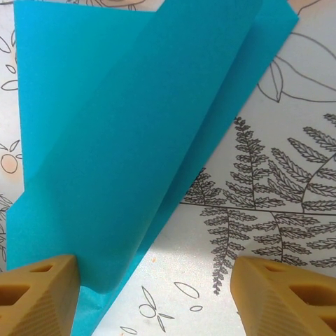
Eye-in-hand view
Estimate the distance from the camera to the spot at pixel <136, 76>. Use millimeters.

76 mm

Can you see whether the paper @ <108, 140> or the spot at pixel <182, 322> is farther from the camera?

the spot at pixel <182, 322>

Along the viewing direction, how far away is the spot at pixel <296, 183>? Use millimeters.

79 mm

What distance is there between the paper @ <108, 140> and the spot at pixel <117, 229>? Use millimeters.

29 mm

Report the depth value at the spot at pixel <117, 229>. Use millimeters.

89 mm

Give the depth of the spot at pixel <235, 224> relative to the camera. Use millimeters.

88 mm

